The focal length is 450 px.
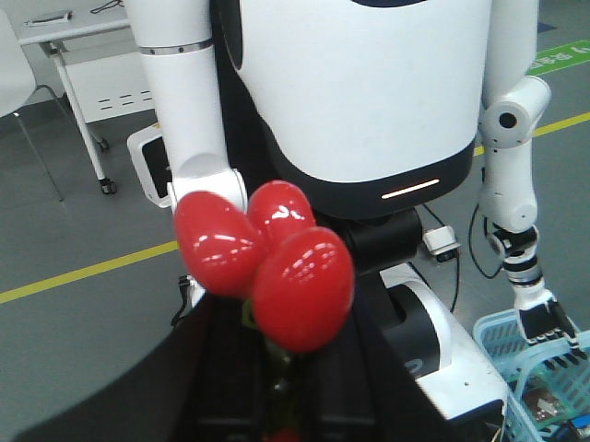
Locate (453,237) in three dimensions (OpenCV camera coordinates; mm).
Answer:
(602, 121, 1610)

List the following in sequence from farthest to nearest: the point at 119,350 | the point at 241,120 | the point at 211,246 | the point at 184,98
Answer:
the point at 119,350, the point at 241,120, the point at 184,98, the point at 211,246

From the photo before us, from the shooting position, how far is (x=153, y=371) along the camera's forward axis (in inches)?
3.13

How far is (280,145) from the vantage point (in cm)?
55.8

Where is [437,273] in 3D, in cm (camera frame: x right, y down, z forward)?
(52.8, 24.3, 155.3)

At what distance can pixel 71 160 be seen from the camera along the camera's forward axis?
262.0cm

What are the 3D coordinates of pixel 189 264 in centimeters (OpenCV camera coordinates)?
(-1.9, 1.3, 9.5)

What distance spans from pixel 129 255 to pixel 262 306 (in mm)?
1876

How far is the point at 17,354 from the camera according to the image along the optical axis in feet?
4.965

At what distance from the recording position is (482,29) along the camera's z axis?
487mm

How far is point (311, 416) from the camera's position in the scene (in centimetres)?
7.9

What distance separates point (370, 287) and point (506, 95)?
0.447 meters

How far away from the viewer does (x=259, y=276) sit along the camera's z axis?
0.284 feet

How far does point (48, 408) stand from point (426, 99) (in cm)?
137.9

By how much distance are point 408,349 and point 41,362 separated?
1202mm

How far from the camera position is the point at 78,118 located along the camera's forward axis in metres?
2.170

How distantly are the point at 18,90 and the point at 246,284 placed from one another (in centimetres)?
253.4

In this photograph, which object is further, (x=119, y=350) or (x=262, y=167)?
(x=119, y=350)

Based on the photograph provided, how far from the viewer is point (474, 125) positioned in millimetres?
551

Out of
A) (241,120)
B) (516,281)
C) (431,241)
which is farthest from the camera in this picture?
(431,241)

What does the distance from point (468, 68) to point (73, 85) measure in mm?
1999

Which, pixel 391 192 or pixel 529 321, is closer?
pixel 391 192

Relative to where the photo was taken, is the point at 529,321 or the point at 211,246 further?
the point at 529,321
